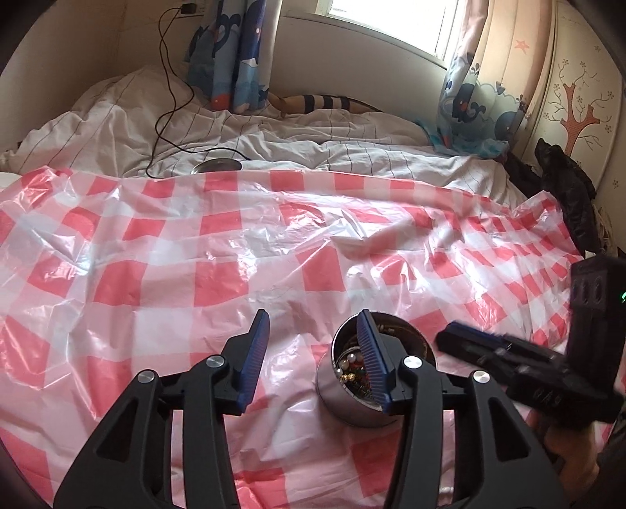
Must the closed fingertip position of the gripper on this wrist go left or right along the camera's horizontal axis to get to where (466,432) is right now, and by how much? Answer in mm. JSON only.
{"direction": "right", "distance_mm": 48}

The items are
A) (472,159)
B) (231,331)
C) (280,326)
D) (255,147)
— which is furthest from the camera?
(472,159)

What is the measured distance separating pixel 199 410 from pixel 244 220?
285 mm

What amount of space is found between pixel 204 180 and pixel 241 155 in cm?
12.7

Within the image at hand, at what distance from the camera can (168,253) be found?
0.795 feet

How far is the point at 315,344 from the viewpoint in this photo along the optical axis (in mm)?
219

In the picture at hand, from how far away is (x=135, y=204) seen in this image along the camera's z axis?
296mm

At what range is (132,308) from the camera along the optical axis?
179 mm

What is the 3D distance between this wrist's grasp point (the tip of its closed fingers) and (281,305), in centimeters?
9.4

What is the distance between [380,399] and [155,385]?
0.077 metres

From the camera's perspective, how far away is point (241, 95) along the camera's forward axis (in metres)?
0.557

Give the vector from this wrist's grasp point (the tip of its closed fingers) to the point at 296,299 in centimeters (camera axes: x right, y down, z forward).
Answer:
(-1.4, 0.8, 9.9)

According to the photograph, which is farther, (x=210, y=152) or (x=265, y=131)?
(x=265, y=131)

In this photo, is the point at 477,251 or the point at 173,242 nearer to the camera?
the point at 173,242

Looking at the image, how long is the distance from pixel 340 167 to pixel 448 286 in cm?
36.3

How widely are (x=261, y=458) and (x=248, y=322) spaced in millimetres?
118

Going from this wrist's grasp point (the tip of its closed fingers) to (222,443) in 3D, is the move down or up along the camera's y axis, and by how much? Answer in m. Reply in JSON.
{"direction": "down", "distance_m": 0.017}

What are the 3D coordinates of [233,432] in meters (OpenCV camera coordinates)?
(-0.058, 0.133, 0.138)

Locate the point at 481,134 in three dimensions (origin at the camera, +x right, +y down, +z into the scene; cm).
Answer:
(89.4, -63.2, 91.2)

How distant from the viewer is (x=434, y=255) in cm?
36.4

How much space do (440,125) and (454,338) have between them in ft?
3.094

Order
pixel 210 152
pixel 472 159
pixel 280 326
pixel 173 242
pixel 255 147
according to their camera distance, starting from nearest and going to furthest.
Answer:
pixel 280 326 < pixel 173 242 < pixel 210 152 < pixel 255 147 < pixel 472 159

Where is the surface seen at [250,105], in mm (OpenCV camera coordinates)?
(-183, -449, 609)

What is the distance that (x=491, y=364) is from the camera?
4.31 inches

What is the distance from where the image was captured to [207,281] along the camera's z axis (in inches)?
9.00

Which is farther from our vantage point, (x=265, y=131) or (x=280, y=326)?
(x=265, y=131)

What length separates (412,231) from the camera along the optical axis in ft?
1.244
